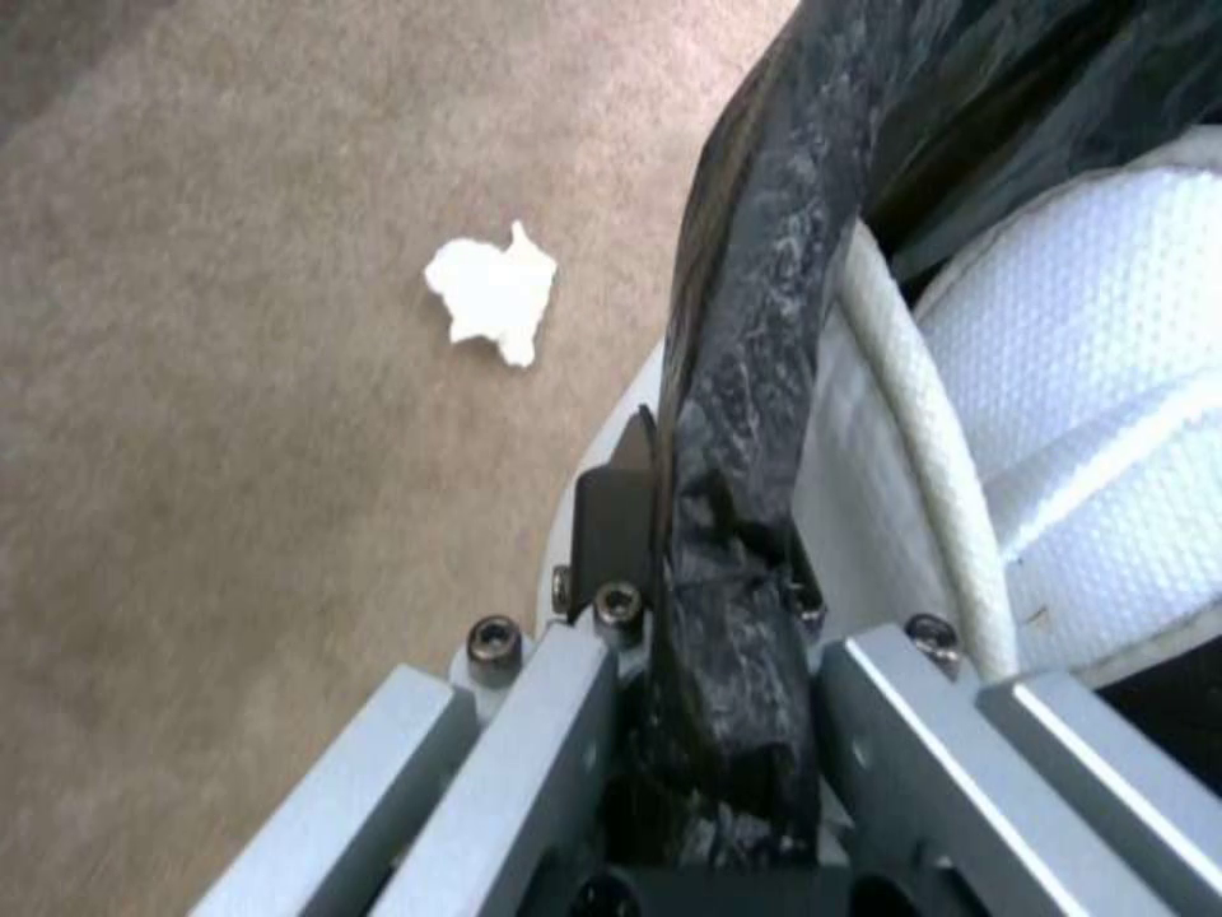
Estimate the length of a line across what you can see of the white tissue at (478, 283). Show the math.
Physical size: about 9.5 cm
Edges: (426, 270), (548, 301)
Apparent size = sqrt((548 - 426)^2 + (301 - 270)^2) = 126 px
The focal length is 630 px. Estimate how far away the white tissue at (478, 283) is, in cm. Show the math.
Distance from the camera = focal length * physical size / apparent size = 630 * 9.5 / 126 = 47.5 cm
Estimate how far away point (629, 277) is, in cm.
54.5
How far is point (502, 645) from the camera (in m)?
0.094
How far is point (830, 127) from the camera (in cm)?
8.9
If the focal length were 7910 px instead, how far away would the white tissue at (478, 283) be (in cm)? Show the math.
Distance from the camera = focal length * physical size / apparent size = 7910 * 9.5 / 126 = 596.4 cm
